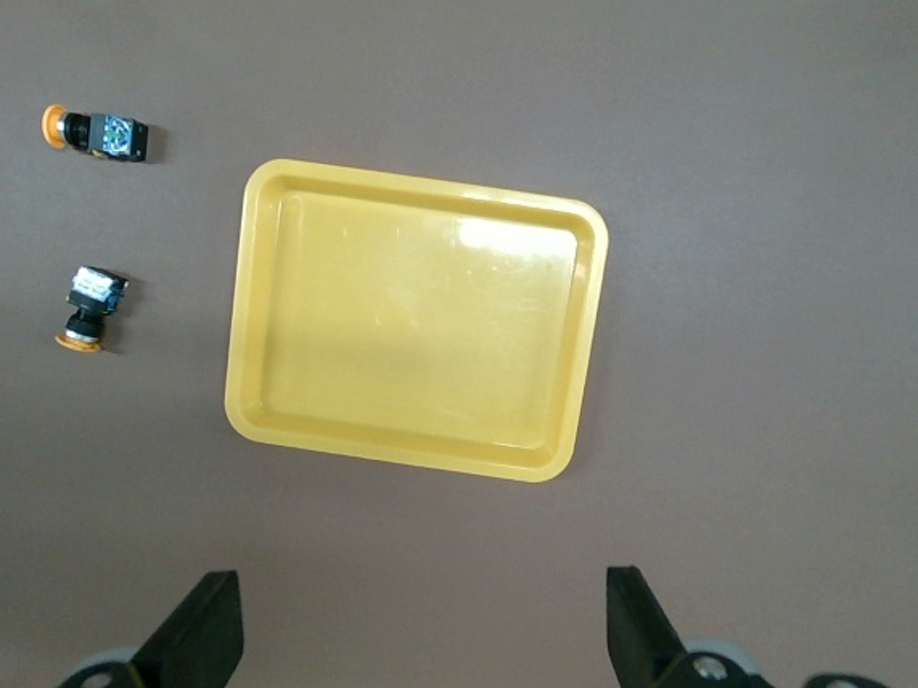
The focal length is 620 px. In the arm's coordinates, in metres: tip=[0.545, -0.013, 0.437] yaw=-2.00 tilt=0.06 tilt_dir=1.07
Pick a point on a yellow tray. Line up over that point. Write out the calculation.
Yellow tray: pixel (417, 319)
Spot straight below the gripper: (475, 363)
Gap right in the picture ≈ -0.055 m
Gap up in the picture ≈ 0.043 m
Picture right, in the arm's axes = (cos(yaw), sin(yaw)) = (cos(-2.00), sin(-2.00)) = (-0.416, -0.909)
Picture up, in the arm's axes = (-sin(yaw), cos(yaw)) = (0.909, -0.416)
Move = gap right * picture right + gap up * picture up = -0.055 * (-0.416, -0.909) + 0.043 * (0.909, -0.416) = (0.062, 0.032) m
New position = tip + move = (0.545, -0.013) + (0.062, 0.032) = (0.607, 0.019) m
Distance to move = sqrt(0.062^2 + 0.032^2) = 0.070 m
Already lined up (within 0.02 m)? 0.070 >= 0.02, so no
